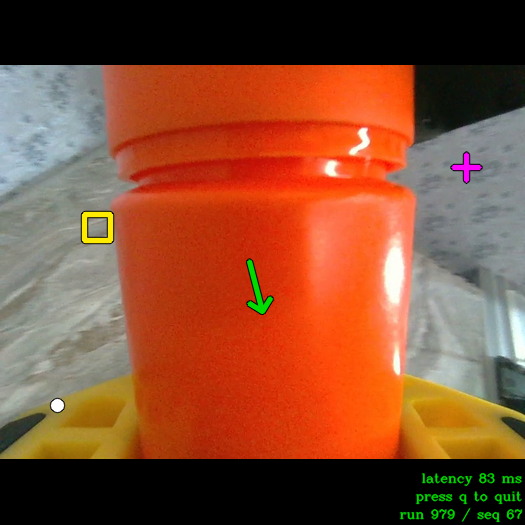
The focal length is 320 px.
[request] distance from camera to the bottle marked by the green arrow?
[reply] About 0.047 m.
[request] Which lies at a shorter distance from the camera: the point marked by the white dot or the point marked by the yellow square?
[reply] The point marked by the white dot, I think.
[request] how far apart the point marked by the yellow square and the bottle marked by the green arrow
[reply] It comes to 0.459 m.
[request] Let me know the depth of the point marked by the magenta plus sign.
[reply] Maybe 0.558 m.
